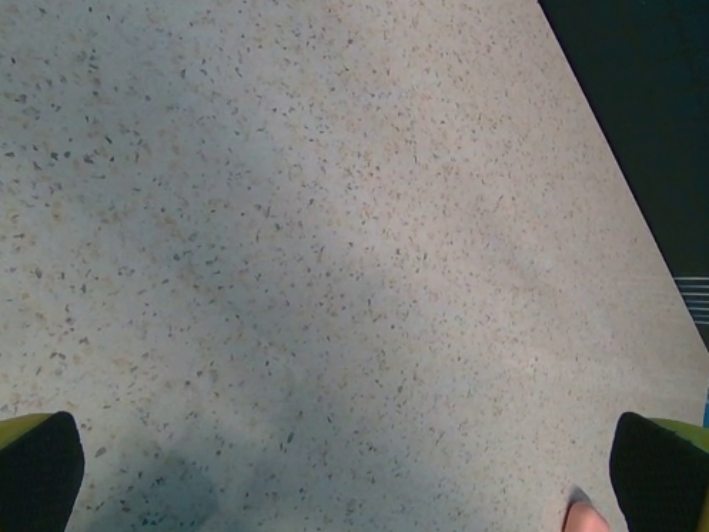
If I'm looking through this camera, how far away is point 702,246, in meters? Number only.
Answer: 0.652
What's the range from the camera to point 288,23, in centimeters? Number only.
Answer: 27.7
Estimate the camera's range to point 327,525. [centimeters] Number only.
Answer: 30.1
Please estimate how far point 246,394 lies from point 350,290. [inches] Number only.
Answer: 3.3
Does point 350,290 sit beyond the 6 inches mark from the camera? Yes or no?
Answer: yes
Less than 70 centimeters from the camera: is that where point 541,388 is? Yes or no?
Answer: yes
